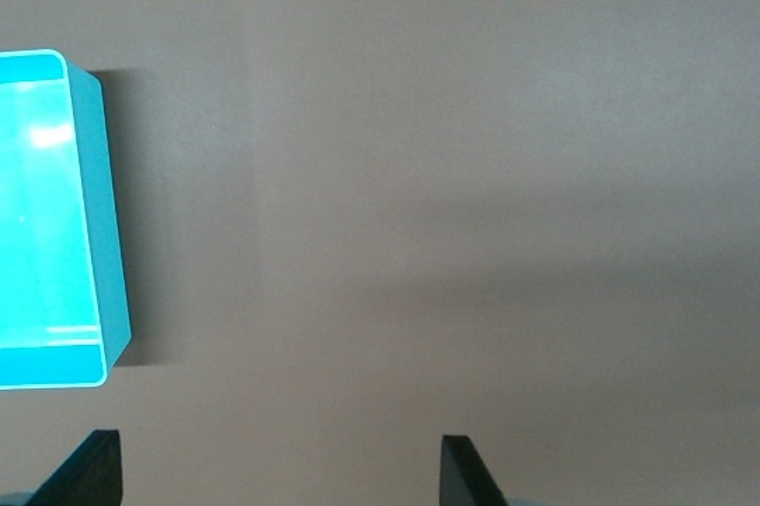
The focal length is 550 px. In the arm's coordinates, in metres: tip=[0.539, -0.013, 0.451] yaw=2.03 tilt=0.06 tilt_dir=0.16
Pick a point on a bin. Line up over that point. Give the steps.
Bin: at (101, 257)
Spot straight below the gripper: (314, 256)
Offset right in the image: about -0.216 m
Offset up in the image: about 0.013 m
Image right, in the arm's axes = (cos(yaw), sin(yaw)) = (cos(2.03), sin(2.03)) = (-0.443, 0.896)
Image up, in the arm's axes = (-sin(yaw), cos(yaw)) = (-0.896, -0.443)
Move = offset right * image right + offset up * image up = -0.216 * (-0.443, 0.896) + 0.013 * (-0.896, -0.443) = (0.084, -0.199) m
Goal = tip + move = (0.539, -0.013) + (0.084, -0.199) = (0.623, -0.212) m
Distance to move = sqrt(0.084^2 + (-0.199)^2) = 0.216 m
Lined up already (within 0.02 m)? 0.216 >= 0.02, so no
